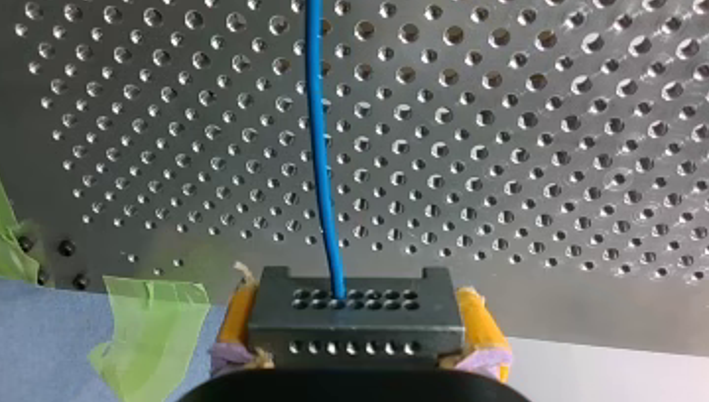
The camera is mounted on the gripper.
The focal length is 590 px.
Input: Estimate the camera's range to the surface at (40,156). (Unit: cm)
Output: 34.3
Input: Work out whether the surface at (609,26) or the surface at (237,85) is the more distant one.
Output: surface at (237,85)
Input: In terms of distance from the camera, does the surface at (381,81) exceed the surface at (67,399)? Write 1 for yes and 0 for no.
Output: 0
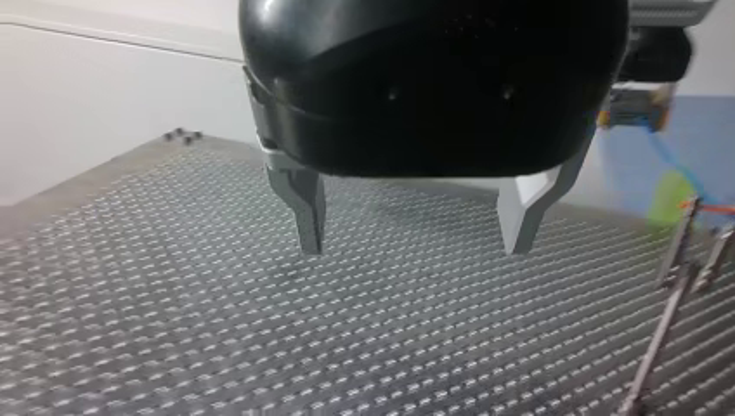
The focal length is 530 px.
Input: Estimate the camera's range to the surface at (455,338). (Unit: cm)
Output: 43.6
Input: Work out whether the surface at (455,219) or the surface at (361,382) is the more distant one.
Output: surface at (455,219)
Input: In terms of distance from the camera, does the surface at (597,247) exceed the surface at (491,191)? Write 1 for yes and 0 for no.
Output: 0
